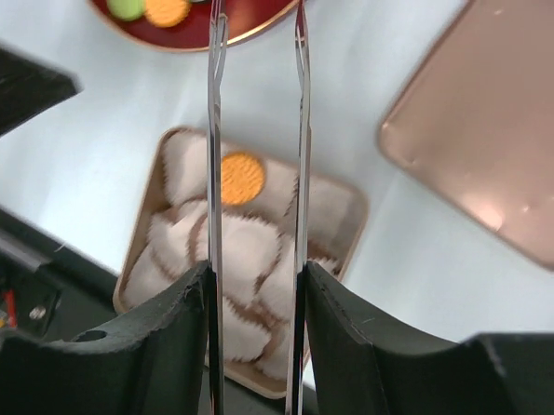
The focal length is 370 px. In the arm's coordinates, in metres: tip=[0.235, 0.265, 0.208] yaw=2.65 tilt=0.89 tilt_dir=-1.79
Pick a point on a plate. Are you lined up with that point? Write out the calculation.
Plate: pixel (250, 16)
Spot straight below the gripper: (322, 237)
Offset right in the image: about -0.064 m
Offset up in the image: about 0.197 m
Image right, in the arm's axes = (cos(yaw), sin(yaw)) = (cos(2.65), sin(2.65)) = (-0.882, 0.472)
Image up, in the arm's axes = (-sin(yaw), cos(yaw)) = (-0.472, -0.882)
Move = offset right * image right + offset up * image up = -0.064 * (-0.882, 0.472) + 0.197 * (-0.472, -0.882) = (-0.037, -0.204) m
Target = tip + move = (0.235, 0.265) + (-0.037, -0.204) = (0.198, 0.061) m
Distance to move = sqrt((-0.037)^2 + (-0.204)^2) = 0.207 m
Lined up (within 0.02 m)? 0.207 >= 0.02, so no
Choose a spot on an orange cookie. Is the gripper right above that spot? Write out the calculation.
Orange cookie: pixel (164, 13)
Spot straight below the gripper: (322, 237)
Offset right in the image: about -0.148 m
Offset up in the image: about 0.211 m
Image right, in the arm's axes = (cos(yaw), sin(yaw)) = (cos(2.65), sin(2.65)) = (-0.882, 0.472)
Image up, in the arm's axes = (-sin(yaw), cos(yaw)) = (-0.472, -0.882)
Move = offset right * image right + offset up * image up = -0.148 * (-0.882, 0.472) + 0.211 * (-0.472, -0.882) = (0.031, -0.256) m
Target = tip + move = (0.235, 0.265) + (0.031, -0.256) = (0.266, 0.009) m
Distance to move = sqrt(0.031^2 + (-0.256)^2) = 0.258 m
Lined up (within 0.02 m)? 0.258 >= 0.02, so no
